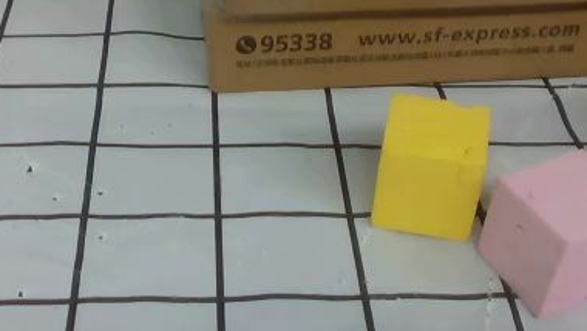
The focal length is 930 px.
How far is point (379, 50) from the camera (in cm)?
39.4
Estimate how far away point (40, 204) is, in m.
0.346
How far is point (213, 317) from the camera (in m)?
0.307
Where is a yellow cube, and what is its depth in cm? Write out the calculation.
Position in the image: (430, 167)
Endpoints: (421, 233), (444, 99)
Apparent size = sqrt((444 - 421)**2 + (233 - 99)**2) = 136 px
Real size ~ 5.0 cm
Depth = focal length * real size / apparent size = 930 * 5.0 / 136 = 34.2 cm
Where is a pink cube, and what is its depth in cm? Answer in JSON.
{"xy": [564, 231], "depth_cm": 29.2}
